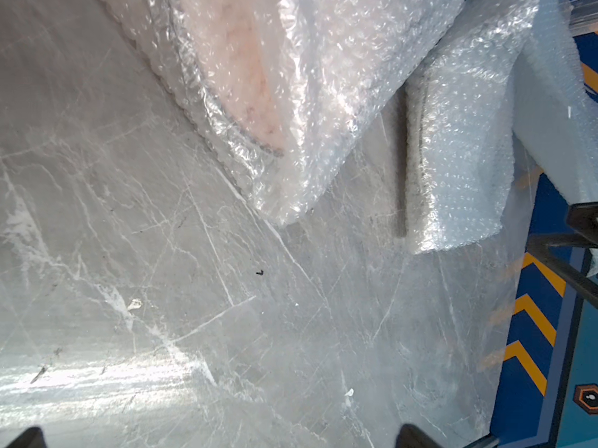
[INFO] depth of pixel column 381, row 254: 37.0cm
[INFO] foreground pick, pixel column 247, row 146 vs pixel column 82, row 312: Pixel column 82, row 312
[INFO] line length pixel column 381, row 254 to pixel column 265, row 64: 24.5cm
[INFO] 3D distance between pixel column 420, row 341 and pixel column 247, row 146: 35.1cm
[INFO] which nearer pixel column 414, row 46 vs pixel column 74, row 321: Pixel column 74, row 321
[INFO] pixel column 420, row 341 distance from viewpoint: 45.6cm
